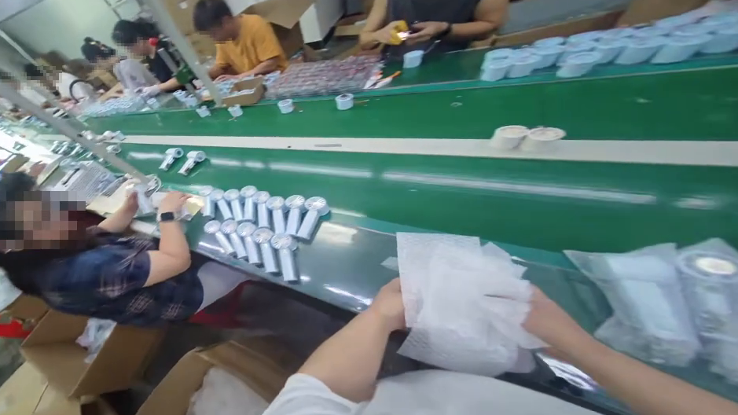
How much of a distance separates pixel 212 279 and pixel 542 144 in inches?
42.23

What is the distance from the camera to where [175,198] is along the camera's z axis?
0.673 metres

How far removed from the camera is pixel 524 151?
87.8cm

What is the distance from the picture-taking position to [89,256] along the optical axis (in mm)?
406

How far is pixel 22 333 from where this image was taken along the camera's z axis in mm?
1121

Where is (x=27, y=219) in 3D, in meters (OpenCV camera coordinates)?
(-0.723, 0.040, 0.293)

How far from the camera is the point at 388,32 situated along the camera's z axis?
1078mm

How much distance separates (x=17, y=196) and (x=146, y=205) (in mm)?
407

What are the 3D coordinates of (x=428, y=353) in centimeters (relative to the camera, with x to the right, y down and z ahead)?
(8.4, 31.1, 48.9)

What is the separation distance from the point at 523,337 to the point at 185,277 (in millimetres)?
837

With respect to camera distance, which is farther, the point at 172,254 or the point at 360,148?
the point at 360,148

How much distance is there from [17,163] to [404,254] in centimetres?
307.1

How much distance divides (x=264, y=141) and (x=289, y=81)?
1.591ft

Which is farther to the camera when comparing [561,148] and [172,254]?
[561,148]

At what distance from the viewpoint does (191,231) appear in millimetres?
730

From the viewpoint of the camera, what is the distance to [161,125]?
1.424m

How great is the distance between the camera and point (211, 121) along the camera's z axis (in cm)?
134.0

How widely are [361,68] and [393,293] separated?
1.097 meters

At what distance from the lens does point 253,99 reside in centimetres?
113.5

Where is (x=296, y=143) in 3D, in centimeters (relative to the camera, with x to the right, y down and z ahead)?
(-25.5, -32.6, 93.5)
